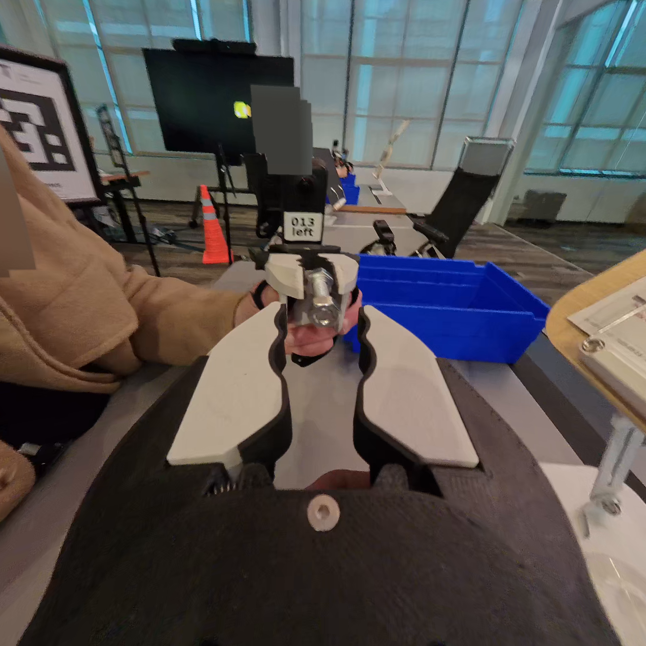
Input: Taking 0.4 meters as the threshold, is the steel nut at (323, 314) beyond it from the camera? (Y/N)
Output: N.
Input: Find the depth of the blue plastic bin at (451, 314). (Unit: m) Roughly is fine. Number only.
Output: 0.38
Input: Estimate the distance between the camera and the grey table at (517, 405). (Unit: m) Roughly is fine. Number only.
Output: 0.37
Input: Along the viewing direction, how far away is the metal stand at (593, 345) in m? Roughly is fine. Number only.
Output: 0.19
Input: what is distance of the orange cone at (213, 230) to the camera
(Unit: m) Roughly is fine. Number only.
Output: 2.69
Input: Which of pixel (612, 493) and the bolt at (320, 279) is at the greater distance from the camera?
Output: pixel (612, 493)
